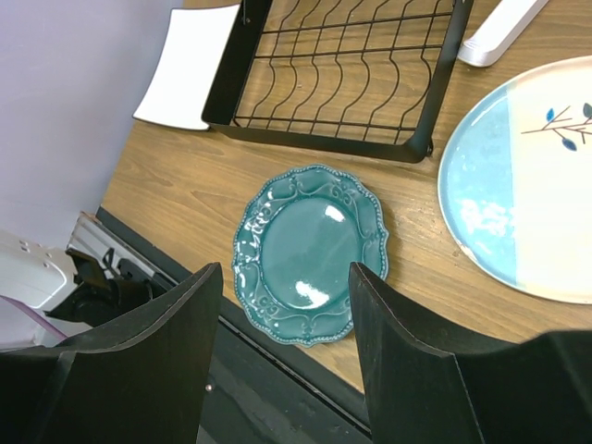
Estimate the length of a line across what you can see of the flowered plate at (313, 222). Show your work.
Physical size ≈ 20.1 cm
Edges: (259, 328), (357, 179)
Size in the image = √((357 - 259)² + (328 - 179)²) = 178 px
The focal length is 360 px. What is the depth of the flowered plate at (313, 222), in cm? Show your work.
Distance from the camera = focal length · physical size / size in the image = 360 · 20.1 / 178 = 40.7 cm
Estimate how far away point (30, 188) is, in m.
0.643
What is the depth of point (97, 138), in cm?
68.9
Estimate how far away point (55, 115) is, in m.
0.624
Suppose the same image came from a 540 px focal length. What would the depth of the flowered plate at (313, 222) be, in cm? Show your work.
Distance from the camera = focal length · physical size / size in the image = 540 · 20.1 / 178 = 61.0 cm
